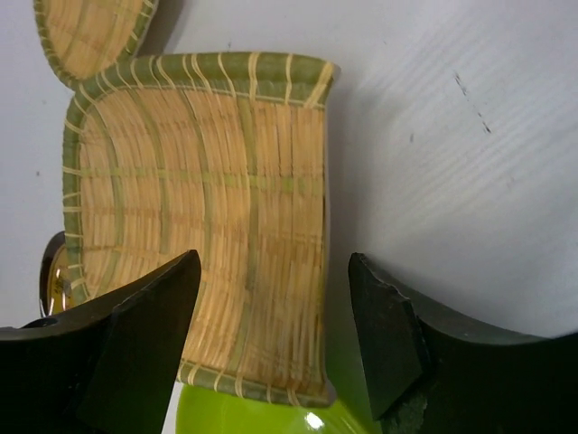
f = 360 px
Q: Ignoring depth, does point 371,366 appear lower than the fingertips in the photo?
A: Yes
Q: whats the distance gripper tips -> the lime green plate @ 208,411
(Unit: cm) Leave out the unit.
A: 11.6
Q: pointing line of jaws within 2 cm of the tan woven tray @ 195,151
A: No
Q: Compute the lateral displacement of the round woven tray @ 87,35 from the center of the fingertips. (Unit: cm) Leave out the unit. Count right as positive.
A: -14.0
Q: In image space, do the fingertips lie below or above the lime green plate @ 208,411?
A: Above
